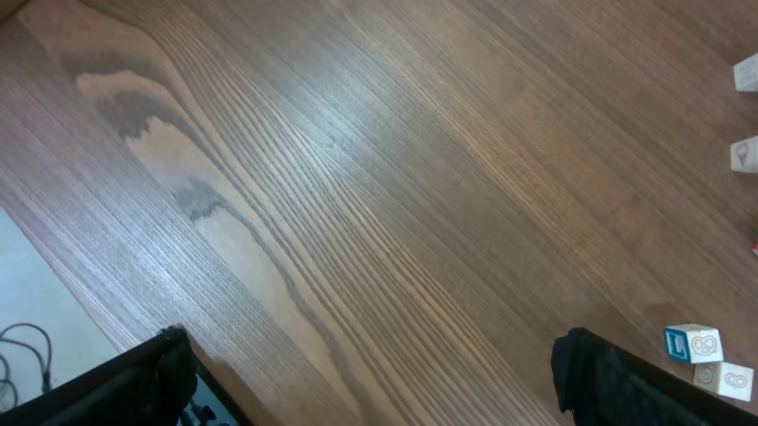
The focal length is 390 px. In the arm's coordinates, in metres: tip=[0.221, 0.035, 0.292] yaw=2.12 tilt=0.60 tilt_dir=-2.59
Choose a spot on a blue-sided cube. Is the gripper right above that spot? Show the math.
Blue-sided cube: at (694, 343)
Going straight down, the gripper lands at: (380, 288)
Gap right in the image ~ 0.296 m
Gap up in the image ~ -0.049 m
Image right, in the arm's axes = (cos(yaw), sin(yaw)) = (cos(2.12), sin(2.12)) = (-0.522, 0.853)
Image up, in the arm's axes = (-sin(yaw), cos(yaw)) = (-0.853, -0.522)
Move = gap right * image right + gap up * image up = 0.296 * (-0.522, 0.853) + (-0.049) * (-0.853, -0.522) = (-0.113, 0.278) m
Target = tip + move = (0.221, 0.035) + (-0.113, 0.278) = (0.108, 0.313) m
Length of the move = sqrt((-0.113)**2 + 0.278**2) = 0.300 m
Lined up (within 0.02 m)? 0.300 >= 0.02, so no
